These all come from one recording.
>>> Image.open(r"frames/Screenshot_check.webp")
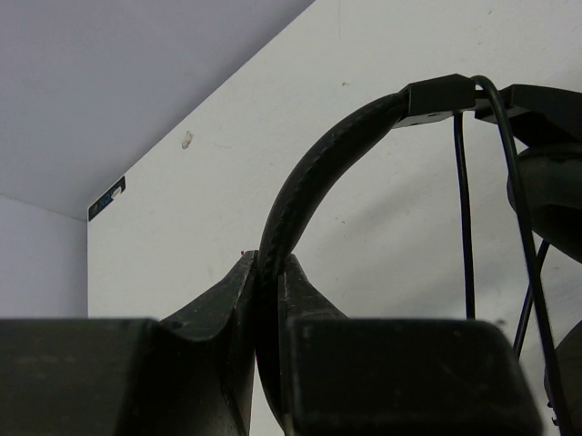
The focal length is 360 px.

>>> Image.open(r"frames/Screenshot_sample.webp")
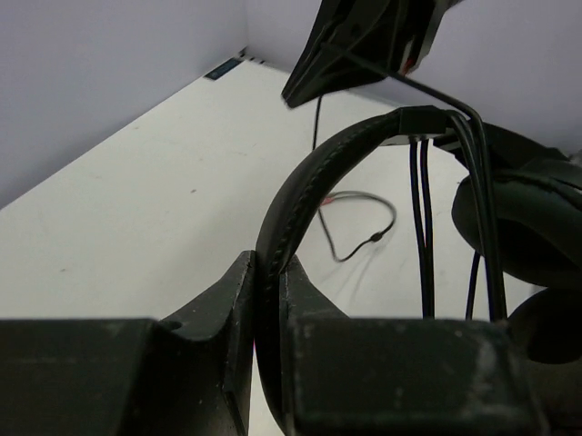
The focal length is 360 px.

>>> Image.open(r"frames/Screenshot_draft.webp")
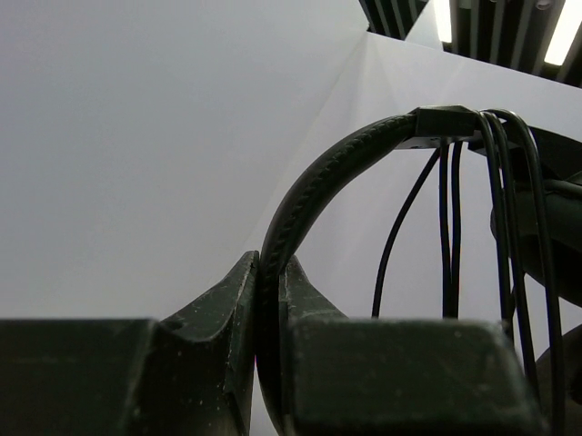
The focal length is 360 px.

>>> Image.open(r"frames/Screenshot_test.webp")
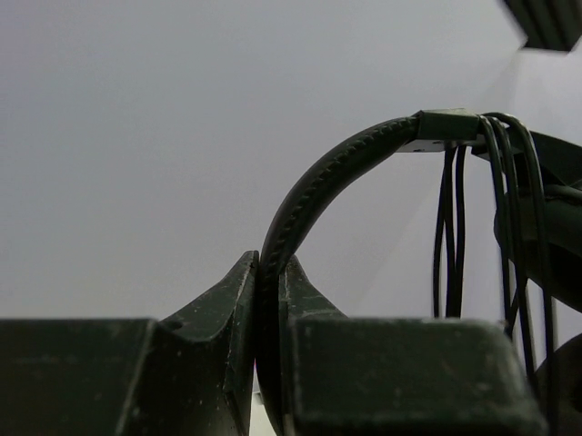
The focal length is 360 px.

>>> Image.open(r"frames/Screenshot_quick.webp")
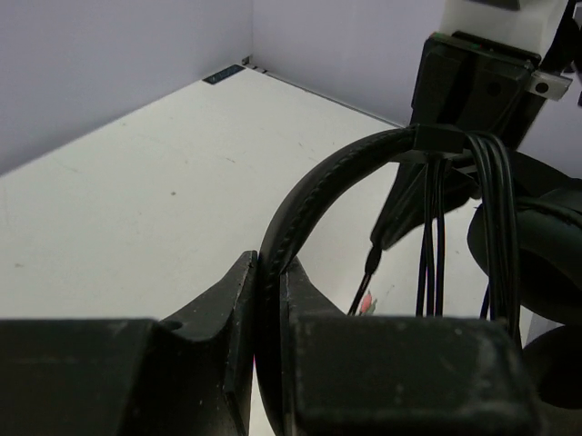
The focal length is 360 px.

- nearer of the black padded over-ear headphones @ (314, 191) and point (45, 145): black padded over-ear headphones @ (314, 191)
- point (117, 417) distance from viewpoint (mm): 34
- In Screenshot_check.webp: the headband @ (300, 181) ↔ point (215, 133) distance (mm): 434
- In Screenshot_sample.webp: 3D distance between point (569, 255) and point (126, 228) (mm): 498
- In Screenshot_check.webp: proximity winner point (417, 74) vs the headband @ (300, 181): headband @ (300, 181)
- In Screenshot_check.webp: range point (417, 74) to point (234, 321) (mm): 360
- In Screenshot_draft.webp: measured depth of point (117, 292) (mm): 670
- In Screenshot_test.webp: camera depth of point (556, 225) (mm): 148
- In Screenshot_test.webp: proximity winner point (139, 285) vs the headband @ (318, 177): headband @ (318, 177)
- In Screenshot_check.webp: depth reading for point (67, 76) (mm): 479
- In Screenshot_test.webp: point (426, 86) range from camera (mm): 705
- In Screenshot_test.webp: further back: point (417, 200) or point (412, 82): point (417, 200)
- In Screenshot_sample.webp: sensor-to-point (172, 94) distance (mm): 732
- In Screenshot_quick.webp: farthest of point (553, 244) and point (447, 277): point (447, 277)
